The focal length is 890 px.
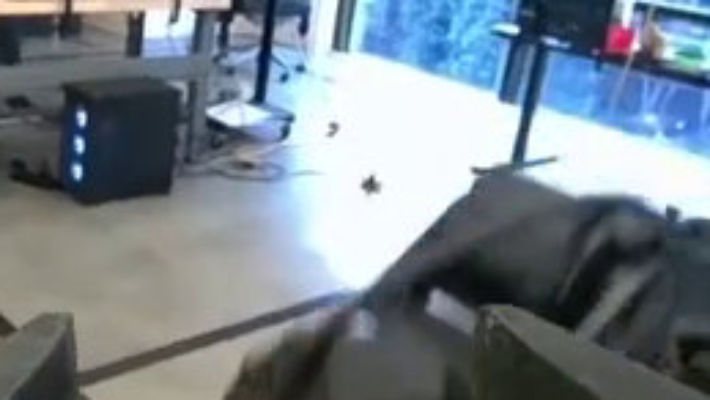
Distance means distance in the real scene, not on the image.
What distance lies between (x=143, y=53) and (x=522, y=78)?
2276mm

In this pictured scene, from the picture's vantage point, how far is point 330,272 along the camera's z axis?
3313mm

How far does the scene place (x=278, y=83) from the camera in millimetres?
5148

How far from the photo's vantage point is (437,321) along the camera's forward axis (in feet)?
1.022

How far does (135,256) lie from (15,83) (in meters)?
0.834

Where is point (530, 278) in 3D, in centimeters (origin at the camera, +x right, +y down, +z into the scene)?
(5.6, 2.6, 31.0)

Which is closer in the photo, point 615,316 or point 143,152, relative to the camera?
point 615,316

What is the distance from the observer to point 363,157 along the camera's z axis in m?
4.560

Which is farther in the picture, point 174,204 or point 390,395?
point 174,204

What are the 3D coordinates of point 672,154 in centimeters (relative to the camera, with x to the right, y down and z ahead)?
(157.9, -23.1, 487.2)

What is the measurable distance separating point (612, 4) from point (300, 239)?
1906mm

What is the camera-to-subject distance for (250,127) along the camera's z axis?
443.0 centimetres

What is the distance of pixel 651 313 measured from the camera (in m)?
0.301

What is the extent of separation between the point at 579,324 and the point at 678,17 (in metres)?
4.940

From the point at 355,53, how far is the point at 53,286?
11.319 ft

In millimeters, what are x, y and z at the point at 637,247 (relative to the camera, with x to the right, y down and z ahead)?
(88, 15, 305)

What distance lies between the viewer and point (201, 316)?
9.407 ft

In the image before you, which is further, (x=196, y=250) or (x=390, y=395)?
(x=196, y=250)

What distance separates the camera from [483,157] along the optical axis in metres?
4.831

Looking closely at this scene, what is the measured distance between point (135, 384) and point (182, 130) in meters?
1.656

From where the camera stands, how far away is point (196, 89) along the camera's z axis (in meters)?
3.893

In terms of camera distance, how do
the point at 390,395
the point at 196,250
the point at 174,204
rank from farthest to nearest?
the point at 174,204 → the point at 196,250 → the point at 390,395

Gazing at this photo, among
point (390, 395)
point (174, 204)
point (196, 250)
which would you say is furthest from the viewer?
point (174, 204)
